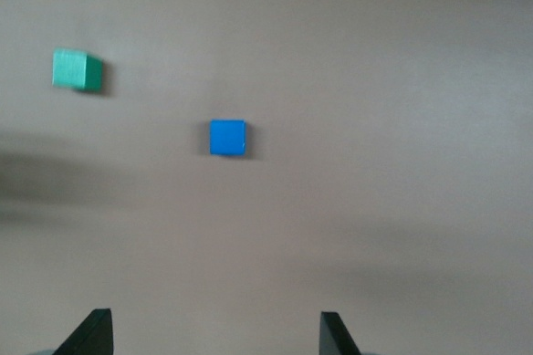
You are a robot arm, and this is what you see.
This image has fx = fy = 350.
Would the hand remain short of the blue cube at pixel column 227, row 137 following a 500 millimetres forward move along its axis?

nope

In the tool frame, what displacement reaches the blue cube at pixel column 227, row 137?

left by 8 millimetres, up by 97 millimetres and forward by 364 millimetres

